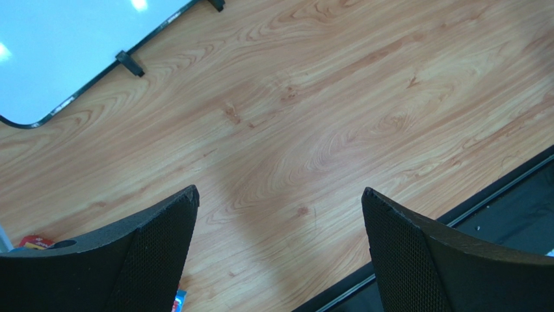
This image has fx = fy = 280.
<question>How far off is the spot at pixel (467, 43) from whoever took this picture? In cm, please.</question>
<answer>45.4 centimetres</answer>
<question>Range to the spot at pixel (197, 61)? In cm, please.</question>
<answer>39.2 centimetres</answer>
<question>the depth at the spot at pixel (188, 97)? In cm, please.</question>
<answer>38.7 centimetres</answer>
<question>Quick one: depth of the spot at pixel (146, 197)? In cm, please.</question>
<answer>37.4 centimetres</answer>
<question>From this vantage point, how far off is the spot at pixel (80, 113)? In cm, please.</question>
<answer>36.6 centimetres</answer>
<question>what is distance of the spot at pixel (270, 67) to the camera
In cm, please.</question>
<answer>40.6 centimetres</answer>
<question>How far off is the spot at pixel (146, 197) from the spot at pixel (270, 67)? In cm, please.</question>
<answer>24.9 centimetres</answer>
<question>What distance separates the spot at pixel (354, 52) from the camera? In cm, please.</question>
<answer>42.5 centimetres</answer>
